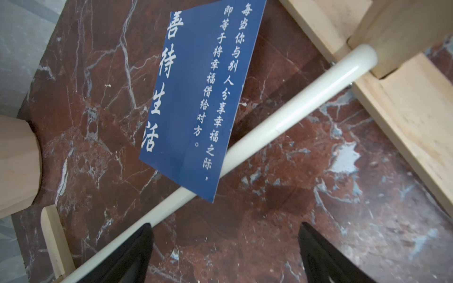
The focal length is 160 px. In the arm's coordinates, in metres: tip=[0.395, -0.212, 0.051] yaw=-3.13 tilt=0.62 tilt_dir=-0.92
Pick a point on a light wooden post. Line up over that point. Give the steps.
Light wooden post: pixel (401, 27)
Spot straight below the gripper: (244, 205)
Error right in the picture ≈ 0.076 m
Error up in the picture ≈ 0.089 m
Picture right, in the arm's axes = (cos(yaw), sin(yaw)) = (cos(-3.13), sin(-3.13)) = (-1.000, -0.012)
Picture up, in the arm's axes = (-sin(yaw), cos(yaw)) = (0.012, -1.000)
Move = error right * picture right + error up * picture up = 0.076 * (-1.000, -0.012) + 0.089 * (0.012, -1.000) = (-0.075, -0.090) m
New position = tip + move = (0.395, -0.212) + (-0.075, -0.090) = (0.320, -0.302) m
Distance to move = sqrt((-0.075)^2 + (-0.090)^2) = 0.117 m
Already lined up (within 0.02 m)? 0.117 >= 0.02, so no
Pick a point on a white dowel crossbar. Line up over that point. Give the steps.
White dowel crossbar: pixel (359, 61)
Spot straight below the gripper: (244, 205)
Error right in the picture ≈ 0.071 m
Error up in the picture ≈ 0.089 m
Picture right, in the arm's axes = (cos(yaw), sin(yaw)) = (cos(-3.13), sin(-3.13)) = (-1.000, -0.012)
Picture up, in the arm's axes = (-sin(yaw), cos(yaw)) = (0.012, -1.000)
Move = error right * picture right + error up * picture up = 0.071 * (-1.000, -0.012) + 0.089 * (0.012, -1.000) = (-0.070, -0.090) m
New position = tip + move = (0.395, -0.212) + (-0.070, -0.090) = (0.325, -0.302) m
Distance to move = sqrt((-0.070)^2 + (-0.090)^2) = 0.114 m
Already lined up (within 0.02 m)? 0.114 >= 0.02, so no
